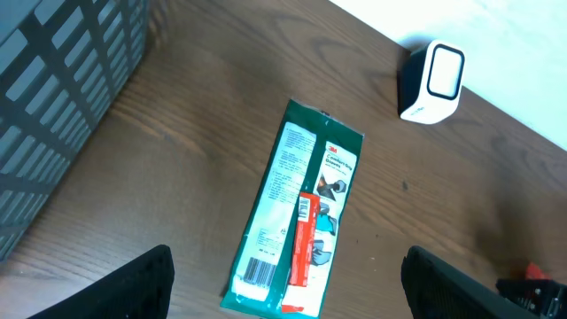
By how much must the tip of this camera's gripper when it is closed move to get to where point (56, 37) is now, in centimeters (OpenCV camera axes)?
(-14.1, -10.9, 8.1)

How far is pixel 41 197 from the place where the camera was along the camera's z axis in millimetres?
273

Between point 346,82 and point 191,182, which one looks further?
point 346,82

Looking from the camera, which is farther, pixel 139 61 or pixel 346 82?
pixel 346 82

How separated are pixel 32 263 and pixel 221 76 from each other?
306 mm

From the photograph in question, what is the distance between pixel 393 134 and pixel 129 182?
418mm

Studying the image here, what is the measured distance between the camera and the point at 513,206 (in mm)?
589

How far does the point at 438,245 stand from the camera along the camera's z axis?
497mm

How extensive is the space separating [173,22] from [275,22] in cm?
15.6

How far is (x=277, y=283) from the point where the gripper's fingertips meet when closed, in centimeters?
30.3

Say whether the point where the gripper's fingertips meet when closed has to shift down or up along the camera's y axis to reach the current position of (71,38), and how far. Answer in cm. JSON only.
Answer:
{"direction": "up", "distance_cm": 11.5}

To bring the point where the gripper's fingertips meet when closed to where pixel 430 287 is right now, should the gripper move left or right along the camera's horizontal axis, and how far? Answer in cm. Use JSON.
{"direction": "right", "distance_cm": 4.1}

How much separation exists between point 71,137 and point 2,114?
0.112 m

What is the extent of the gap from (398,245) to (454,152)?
23.0 centimetres

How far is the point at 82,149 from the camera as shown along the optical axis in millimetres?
332

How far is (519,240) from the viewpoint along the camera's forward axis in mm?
576

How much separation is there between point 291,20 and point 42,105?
0.379 meters

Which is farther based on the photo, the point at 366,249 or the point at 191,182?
the point at 366,249

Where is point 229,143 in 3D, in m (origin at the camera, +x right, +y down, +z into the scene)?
(-0.078, -0.022, 0.396)

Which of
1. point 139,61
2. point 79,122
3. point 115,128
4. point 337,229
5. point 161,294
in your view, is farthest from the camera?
point 337,229

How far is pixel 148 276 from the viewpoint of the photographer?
8.0 cm

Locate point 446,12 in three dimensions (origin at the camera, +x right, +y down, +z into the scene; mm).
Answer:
(267, -244, 472)

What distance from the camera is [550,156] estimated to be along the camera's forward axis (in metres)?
0.674

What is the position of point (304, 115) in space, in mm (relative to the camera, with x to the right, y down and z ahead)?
(28, -68, 443)

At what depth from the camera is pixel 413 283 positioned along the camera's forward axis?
0.089 meters

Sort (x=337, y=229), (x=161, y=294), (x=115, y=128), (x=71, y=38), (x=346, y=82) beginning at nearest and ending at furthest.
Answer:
(x=161, y=294), (x=71, y=38), (x=115, y=128), (x=337, y=229), (x=346, y=82)

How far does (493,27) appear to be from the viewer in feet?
1.550
